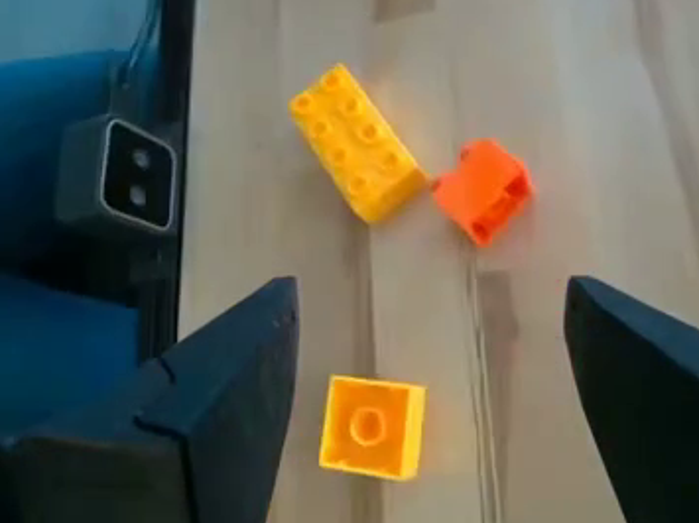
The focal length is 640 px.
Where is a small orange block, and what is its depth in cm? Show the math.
Position in the image: (373, 425)
Edges: (325, 422), (419, 434)
Apparent span = sqrt((419 - 325)^2 + (434 - 422)^2) = 95 px
True span: about 3.5 cm
Depth = focal length * true span / apparent span = 640 * 3.5 / 95 = 23.6 cm
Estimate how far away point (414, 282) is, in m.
0.264
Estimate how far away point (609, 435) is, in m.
0.090
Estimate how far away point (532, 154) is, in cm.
26.5
